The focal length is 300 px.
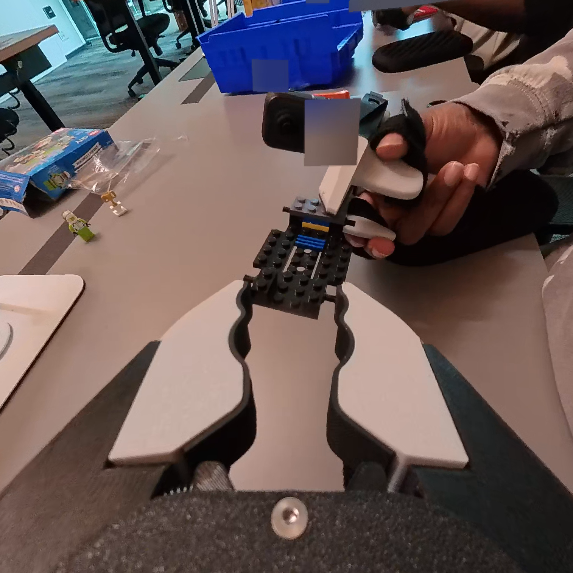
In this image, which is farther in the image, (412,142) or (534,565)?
(412,142)

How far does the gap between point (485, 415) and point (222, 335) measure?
0.238 feet

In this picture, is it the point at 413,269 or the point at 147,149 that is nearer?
the point at 413,269

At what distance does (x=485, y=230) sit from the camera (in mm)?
285

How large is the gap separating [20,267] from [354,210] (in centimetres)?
46.2

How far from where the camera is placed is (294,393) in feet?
0.780

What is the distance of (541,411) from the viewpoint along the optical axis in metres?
0.194

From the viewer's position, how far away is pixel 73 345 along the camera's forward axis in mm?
319

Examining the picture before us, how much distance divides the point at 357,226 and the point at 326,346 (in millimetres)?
105

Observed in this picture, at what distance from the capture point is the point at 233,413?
68mm

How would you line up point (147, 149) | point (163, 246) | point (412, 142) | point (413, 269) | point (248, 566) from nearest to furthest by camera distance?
1. point (248, 566)
2. point (412, 142)
3. point (413, 269)
4. point (163, 246)
5. point (147, 149)

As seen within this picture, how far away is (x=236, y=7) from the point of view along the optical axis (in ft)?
12.571

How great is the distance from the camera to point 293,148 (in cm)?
29.0

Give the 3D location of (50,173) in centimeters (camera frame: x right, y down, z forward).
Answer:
(-37.9, -17.8, 52.0)

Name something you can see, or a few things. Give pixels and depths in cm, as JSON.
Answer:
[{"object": "green minifigure", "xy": [79, 224], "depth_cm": 42.7}, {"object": "grey table", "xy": [183, 196], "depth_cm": 46.8}, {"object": "black lego chassis", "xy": [299, 272], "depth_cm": 15.5}]

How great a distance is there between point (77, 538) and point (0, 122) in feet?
8.832

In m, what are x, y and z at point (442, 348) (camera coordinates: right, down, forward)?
(0.125, 0.051, 0.237)

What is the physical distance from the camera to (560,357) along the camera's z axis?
19.7cm
